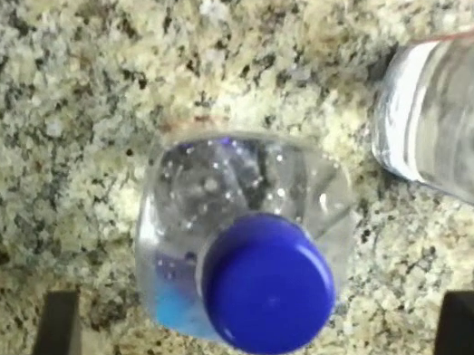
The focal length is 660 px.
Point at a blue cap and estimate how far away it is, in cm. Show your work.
Pixel: (266, 276)
Endpoints: (222, 233), (307, 342)
Size in the image = sqrt((307 - 222)^2 + (342 - 233)^2) = 138 px
Actual size: about 3.2 cm
Depth = focal length * actual size / size in the image = 660 * 3.2 / 138 = 15.3 cm
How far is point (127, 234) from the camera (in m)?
0.332
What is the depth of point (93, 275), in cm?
33.8
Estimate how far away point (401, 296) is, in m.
0.337
